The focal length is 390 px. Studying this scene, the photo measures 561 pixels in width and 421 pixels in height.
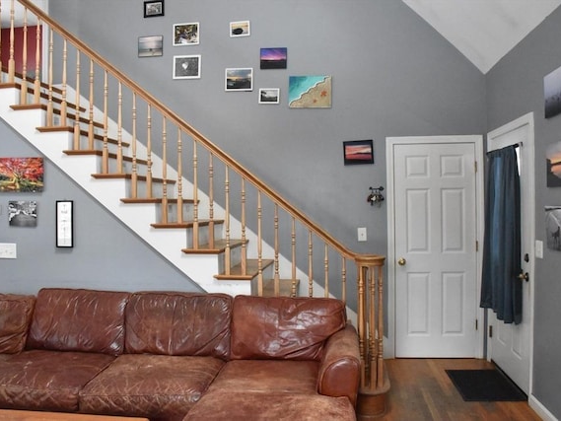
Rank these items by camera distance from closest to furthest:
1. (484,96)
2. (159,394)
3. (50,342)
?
(159,394) → (50,342) → (484,96)

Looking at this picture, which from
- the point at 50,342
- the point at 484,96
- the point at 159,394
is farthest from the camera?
the point at 484,96

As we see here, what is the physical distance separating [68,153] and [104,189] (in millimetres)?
390

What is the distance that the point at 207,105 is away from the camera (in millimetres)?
3869

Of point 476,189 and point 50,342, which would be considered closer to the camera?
point 50,342

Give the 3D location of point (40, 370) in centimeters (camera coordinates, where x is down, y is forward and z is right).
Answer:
(95, 231, -142)

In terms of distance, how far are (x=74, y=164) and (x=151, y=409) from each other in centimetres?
189

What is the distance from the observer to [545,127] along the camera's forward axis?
8.55ft

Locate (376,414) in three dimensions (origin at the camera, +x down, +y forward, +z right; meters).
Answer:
(1.37, 2.65, 0.64)

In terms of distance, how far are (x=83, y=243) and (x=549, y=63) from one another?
11.5 feet

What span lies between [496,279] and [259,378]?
1998 millimetres

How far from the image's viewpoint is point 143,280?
3005mm

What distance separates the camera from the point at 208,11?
3.88 meters

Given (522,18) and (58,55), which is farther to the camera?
(58,55)

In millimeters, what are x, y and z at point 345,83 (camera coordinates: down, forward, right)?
(-1204, 3739, 615)

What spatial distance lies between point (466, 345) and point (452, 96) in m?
2.30

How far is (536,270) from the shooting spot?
2.72 meters

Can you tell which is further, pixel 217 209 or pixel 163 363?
pixel 217 209

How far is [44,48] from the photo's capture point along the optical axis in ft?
13.9

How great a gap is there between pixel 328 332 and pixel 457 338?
1.75 m

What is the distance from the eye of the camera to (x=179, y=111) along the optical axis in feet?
12.8

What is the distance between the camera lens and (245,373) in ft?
7.67

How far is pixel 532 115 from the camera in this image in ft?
9.03
